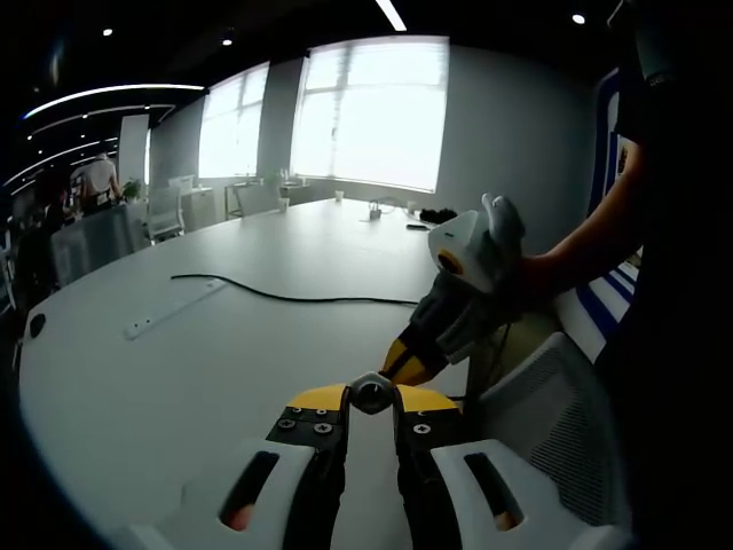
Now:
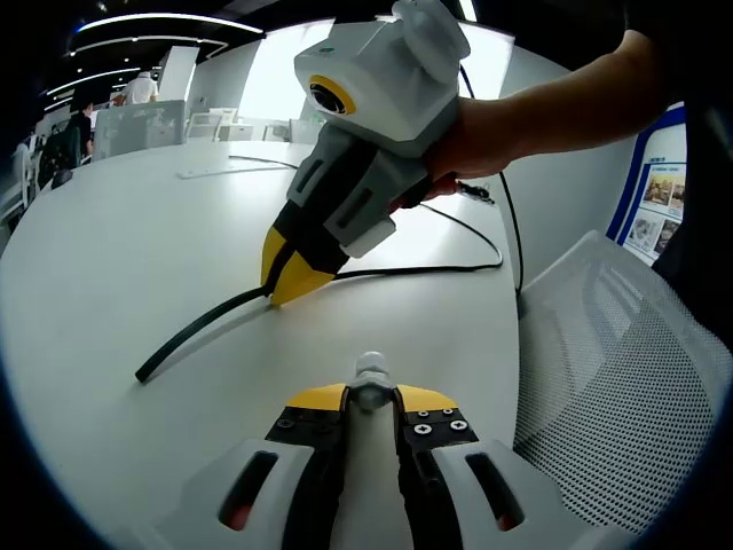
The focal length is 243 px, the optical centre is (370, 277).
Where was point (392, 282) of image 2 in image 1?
hidden
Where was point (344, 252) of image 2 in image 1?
moved
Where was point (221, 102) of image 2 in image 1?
[179, 168]
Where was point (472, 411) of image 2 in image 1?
out of view
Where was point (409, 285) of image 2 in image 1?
hidden
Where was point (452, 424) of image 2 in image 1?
on the gripper
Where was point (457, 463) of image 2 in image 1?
on the gripper
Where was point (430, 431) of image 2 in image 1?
on the gripper
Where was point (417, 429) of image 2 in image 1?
on the gripper
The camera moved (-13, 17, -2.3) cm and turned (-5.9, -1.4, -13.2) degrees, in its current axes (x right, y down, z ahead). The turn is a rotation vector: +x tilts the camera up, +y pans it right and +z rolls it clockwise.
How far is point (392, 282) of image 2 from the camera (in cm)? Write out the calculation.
Same point in image 1: hidden, so can't triangulate
Depth by eye: about 24.3 cm
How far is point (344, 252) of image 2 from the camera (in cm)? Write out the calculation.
Same point in image 1: it moved, so can't triangulate
Depth by eye: about 14.6 cm
